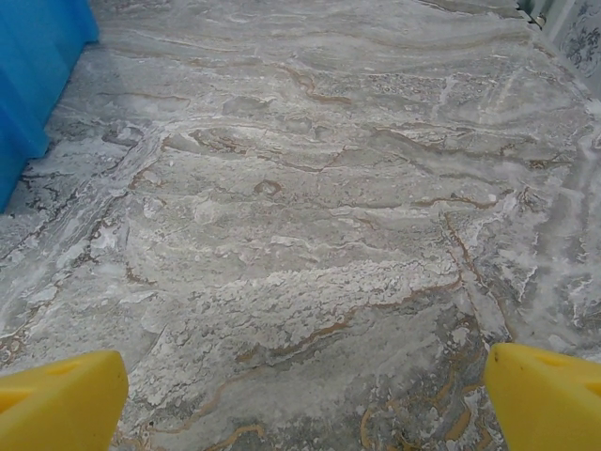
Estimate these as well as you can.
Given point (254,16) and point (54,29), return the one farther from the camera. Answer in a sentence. I think point (254,16).
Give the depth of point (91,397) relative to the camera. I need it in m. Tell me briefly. Approximately 0.080m.
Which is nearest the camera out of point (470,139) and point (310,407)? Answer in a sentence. That's point (310,407).
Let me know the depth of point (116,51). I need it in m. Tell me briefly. Somewhere near 0.293m.
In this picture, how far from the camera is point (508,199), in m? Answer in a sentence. That's 0.200m.
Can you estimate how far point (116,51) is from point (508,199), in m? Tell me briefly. ~0.306m
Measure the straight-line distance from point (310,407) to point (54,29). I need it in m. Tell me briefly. Looks like 0.284m.
